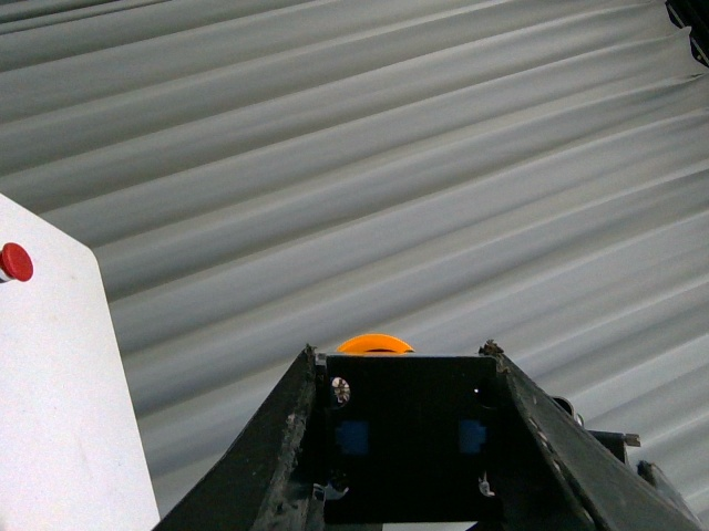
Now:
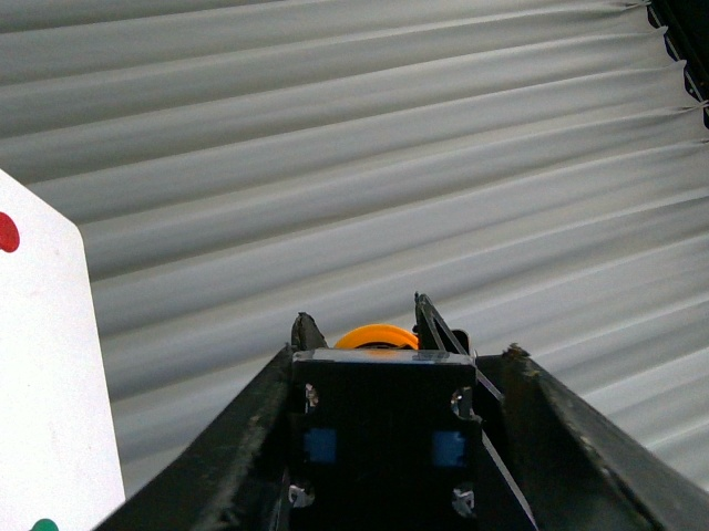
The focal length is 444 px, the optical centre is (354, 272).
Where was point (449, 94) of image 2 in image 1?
[447, 85]
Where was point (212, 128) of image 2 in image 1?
[214, 141]
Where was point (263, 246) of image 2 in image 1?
[273, 253]
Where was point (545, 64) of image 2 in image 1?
[543, 46]
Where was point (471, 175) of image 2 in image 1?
[476, 165]
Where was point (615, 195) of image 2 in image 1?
[626, 172]
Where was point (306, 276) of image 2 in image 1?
[318, 279]
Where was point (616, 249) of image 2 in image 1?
[631, 227]
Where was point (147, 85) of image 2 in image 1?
[148, 105]
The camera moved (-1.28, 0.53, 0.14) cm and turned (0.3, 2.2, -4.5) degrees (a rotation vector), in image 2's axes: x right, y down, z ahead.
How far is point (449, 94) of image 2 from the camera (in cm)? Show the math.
Same point in image 1: (447, 85)
Lens distortion: small
With the camera's turn undone = (447, 85) rotated by (-0.3, -2.2, 4.5) degrees = (443, 96)
Disparity in x = 443 - 449 = -6 px, too small to triangulate
Depth ≈ 115.7 cm
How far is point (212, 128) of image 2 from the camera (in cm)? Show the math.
Same point in image 1: (214, 141)
Lens distortion: small
With the camera's turn undone = (214, 141) rotated by (-0.3, -2.2, 4.5) degrees = (206, 131)
Disparity in x = 206 - 212 = -6 px, too small to triangulate
Depth ≈ 102.1 cm
